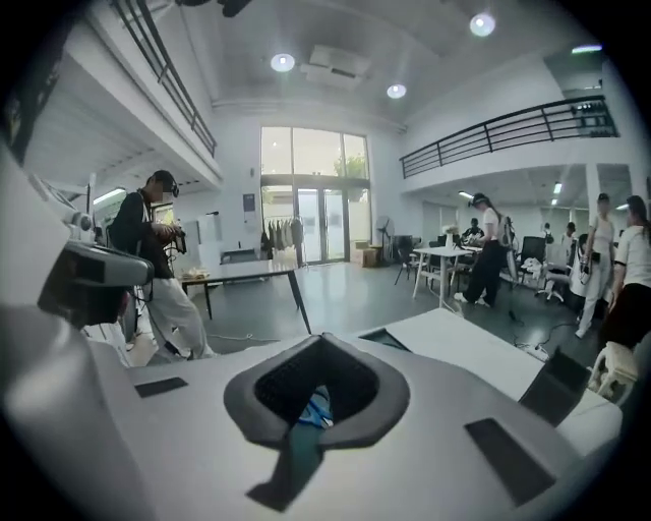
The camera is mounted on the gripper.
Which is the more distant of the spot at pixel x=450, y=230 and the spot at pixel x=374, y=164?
spot at pixel x=374, y=164
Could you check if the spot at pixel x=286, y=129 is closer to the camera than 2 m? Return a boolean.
false
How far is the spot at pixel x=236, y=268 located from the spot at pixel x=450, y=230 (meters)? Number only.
2.54
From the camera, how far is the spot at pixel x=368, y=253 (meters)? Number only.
4.16
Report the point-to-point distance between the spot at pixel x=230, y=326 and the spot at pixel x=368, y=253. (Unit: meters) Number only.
3.62
